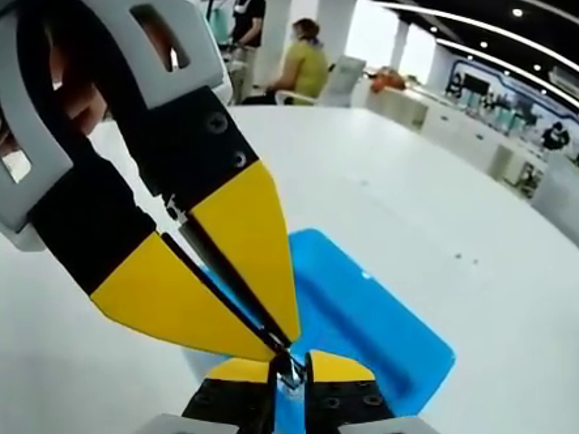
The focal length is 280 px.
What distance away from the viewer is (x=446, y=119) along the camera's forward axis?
6.929ft

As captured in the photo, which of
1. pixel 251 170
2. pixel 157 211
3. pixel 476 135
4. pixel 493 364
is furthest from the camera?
pixel 476 135

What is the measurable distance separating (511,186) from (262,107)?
4.315m

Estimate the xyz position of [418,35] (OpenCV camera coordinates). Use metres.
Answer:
(2.616, -3.658, 4.268)

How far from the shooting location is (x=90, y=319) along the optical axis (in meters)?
0.178

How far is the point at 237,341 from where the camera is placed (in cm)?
6.1

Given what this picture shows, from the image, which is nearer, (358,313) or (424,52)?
(358,313)

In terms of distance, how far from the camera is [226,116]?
6.0 centimetres

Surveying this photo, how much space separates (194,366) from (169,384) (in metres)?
0.024

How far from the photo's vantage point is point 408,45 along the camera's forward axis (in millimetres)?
4303

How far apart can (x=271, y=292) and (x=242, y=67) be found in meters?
2.319

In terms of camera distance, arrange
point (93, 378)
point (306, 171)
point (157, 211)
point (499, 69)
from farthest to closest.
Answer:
point (499, 69)
point (306, 171)
point (157, 211)
point (93, 378)

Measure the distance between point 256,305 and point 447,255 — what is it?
1.169 feet

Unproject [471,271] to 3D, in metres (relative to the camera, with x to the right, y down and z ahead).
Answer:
(0.251, 0.075, 0.319)

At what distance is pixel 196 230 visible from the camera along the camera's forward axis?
0.059m

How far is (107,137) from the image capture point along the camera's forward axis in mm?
463

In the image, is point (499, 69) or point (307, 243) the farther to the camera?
point (499, 69)

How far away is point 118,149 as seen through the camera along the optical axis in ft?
1.391

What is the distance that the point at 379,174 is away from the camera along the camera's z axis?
512 millimetres

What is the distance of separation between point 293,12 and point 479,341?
4212 millimetres

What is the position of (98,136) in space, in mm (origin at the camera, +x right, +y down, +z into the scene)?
(-400, -169, 463)

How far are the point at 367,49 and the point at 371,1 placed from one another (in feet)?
3.017

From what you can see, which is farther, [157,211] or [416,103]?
[416,103]
